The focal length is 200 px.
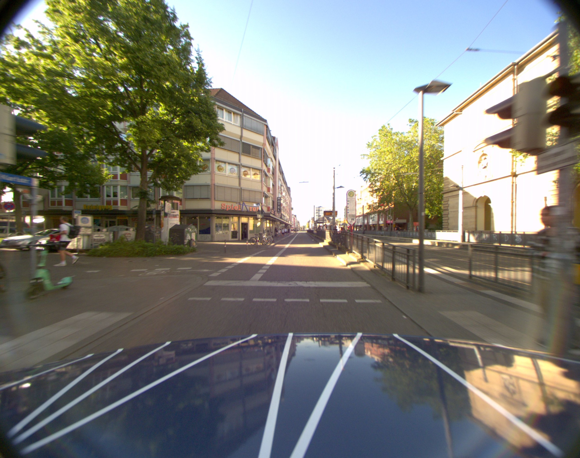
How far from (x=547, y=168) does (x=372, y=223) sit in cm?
7412

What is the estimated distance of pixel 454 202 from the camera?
1005 inches

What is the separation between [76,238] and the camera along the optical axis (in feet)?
27.1

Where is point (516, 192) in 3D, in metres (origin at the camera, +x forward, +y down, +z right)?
(18.04, -3.42, 20.00)

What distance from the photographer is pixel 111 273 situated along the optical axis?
24.5 feet

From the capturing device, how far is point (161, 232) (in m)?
16.3

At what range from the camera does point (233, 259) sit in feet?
36.8

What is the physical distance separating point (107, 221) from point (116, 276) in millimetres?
23076

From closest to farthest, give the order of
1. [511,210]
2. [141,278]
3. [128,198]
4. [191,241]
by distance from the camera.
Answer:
[141,278], [191,241], [511,210], [128,198]

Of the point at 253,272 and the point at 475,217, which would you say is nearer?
the point at 253,272

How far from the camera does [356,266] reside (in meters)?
7.96

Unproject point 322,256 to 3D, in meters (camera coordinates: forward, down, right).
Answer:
(11.49, 1.40, 1.77)

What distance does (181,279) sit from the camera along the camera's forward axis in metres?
6.74

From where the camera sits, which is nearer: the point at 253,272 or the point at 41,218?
the point at 253,272

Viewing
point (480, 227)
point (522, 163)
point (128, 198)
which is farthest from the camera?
point (128, 198)

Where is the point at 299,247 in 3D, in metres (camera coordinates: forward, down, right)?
(15.92, 1.28, 0.64)

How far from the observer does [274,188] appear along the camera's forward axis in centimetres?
3762

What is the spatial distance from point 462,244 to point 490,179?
1118 cm

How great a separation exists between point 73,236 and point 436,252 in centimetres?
1803

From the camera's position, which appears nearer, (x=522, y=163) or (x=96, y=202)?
(x=522, y=163)

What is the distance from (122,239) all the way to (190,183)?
13.4 metres

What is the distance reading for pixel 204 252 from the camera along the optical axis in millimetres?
14075

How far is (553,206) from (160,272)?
26105 mm
